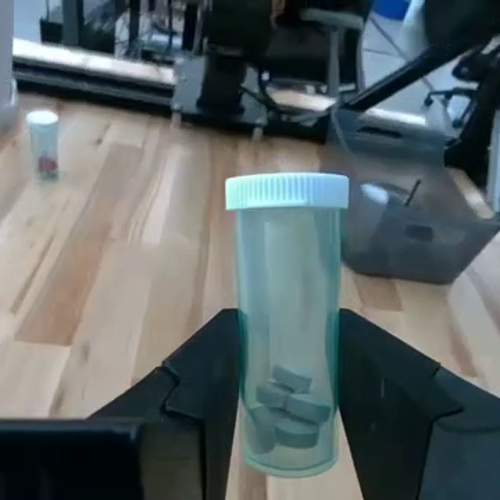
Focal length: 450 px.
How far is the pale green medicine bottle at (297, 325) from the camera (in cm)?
9.5
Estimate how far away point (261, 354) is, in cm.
9.5
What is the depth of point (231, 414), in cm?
8.8
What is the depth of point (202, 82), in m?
0.601
